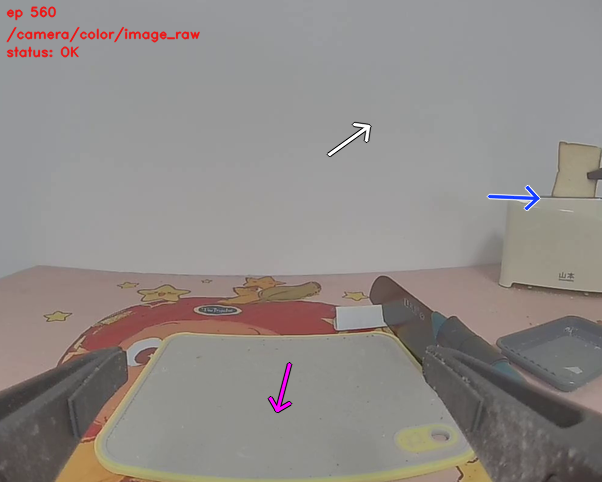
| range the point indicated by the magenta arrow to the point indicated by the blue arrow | 20.5 in |
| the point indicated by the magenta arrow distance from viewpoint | 9.1 in |
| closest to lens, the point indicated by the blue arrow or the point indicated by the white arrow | The point indicated by the blue arrow |
